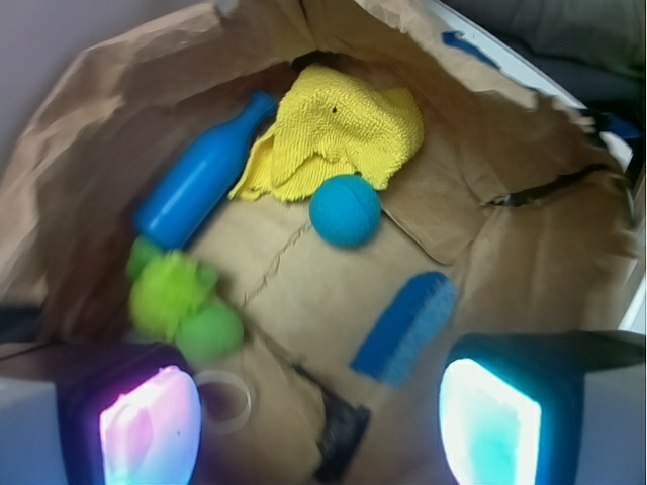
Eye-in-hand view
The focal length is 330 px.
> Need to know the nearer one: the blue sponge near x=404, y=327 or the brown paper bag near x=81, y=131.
The closer one is the brown paper bag.
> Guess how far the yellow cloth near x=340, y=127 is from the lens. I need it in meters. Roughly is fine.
I'd say 0.19 meters.
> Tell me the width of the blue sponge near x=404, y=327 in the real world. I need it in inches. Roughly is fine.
I'd estimate 1 inch.
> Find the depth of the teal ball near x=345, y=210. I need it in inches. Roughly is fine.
About 7 inches.
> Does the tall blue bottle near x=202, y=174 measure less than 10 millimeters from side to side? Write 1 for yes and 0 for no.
0
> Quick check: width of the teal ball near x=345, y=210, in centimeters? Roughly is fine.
Close to 4 centimeters.
